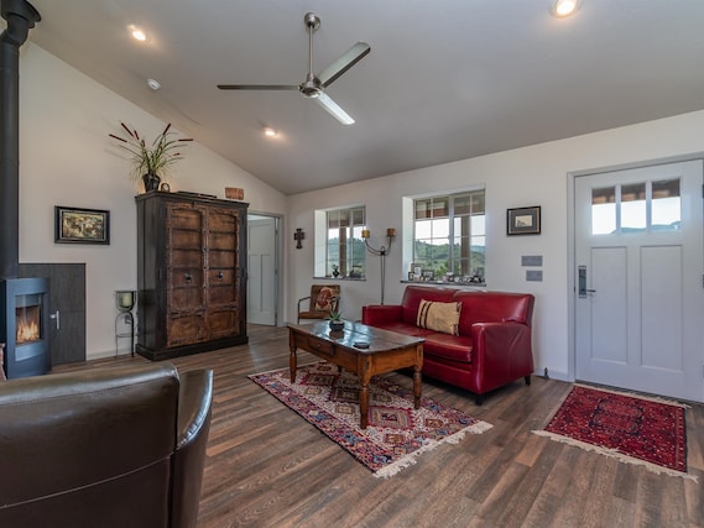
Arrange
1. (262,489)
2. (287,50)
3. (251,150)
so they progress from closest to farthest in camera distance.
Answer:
(262,489)
(287,50)
(251,150)

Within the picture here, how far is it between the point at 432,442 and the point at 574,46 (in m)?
2.93

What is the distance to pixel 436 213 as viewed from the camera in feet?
15.4

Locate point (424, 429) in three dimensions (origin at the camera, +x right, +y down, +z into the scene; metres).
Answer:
(0.52, 1.17, 2.45)

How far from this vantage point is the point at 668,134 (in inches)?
116

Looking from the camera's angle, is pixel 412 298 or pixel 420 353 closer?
pixel 420 353

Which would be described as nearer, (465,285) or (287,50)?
(287,50)

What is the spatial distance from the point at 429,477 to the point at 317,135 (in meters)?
3.81

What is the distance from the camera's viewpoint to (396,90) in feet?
10.8

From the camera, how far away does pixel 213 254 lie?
4.78 meters

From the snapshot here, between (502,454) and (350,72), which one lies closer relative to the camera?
(502,454)

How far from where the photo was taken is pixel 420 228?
4.88 metres

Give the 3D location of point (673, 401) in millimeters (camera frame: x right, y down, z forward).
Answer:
(2779, 1185, 2956)

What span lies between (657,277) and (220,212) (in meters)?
4.92

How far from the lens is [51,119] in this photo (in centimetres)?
397

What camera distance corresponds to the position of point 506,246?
387 cm

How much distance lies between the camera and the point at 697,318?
9.49 ft

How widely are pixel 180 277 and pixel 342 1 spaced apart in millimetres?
3524

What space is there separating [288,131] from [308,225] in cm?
197

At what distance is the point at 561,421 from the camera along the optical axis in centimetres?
260

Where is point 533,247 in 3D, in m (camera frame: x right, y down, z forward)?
(1.94, -0.17, 3.67)

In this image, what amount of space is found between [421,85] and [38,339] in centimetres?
442

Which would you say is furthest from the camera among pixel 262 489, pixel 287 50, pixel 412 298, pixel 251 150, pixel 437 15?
pixel 251 150
